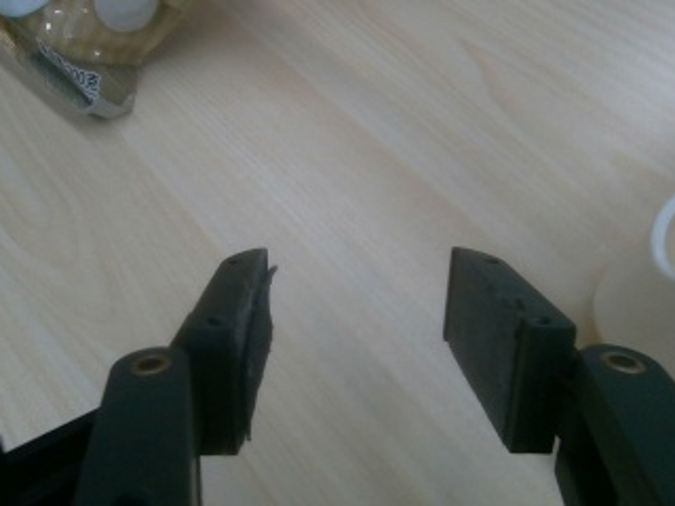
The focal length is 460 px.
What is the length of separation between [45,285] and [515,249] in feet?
0.584

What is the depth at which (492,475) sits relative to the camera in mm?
141

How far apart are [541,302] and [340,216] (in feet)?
0.359

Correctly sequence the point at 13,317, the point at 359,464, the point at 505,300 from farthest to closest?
the point at 13,317
the point at 359,464
the point at 505,300

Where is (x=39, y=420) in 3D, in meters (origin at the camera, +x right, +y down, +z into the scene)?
(-0.101, 0.057, 0.149)

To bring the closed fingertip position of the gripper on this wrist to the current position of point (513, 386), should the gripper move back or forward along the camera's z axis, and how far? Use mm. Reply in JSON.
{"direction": "back", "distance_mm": 38}

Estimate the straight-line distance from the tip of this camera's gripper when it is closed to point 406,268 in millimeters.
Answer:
61

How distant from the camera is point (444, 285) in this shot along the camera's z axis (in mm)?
167

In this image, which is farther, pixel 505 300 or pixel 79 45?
pixel 79 45

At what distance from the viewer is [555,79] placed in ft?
0.676

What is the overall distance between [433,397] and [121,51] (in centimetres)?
18.9

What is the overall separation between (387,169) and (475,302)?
10.9 centimetres

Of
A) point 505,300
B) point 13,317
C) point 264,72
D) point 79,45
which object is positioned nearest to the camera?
point 505,300

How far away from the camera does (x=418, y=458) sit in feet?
0.470

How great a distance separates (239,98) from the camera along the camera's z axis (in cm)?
20.6

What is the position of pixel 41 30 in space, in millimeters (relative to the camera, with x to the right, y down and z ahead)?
(-120, -90, 178)

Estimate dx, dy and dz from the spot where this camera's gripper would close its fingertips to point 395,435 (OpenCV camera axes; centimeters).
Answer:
(1.5, 5.0, 3.4)

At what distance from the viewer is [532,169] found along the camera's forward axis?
0.187m

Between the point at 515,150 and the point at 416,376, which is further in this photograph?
the point at 515,150

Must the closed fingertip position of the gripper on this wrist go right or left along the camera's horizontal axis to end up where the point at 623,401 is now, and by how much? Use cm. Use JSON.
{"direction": "right", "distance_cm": 3.4}

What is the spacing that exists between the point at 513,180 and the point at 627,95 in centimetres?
6.9

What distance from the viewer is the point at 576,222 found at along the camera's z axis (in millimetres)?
177

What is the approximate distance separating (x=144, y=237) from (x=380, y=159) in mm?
100

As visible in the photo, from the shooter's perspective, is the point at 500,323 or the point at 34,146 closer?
the point at 500,323

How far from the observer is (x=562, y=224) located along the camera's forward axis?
176mm

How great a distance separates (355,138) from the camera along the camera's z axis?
0.195m

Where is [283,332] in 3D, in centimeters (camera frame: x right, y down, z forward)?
(-1.9, 2.8, 16.1)
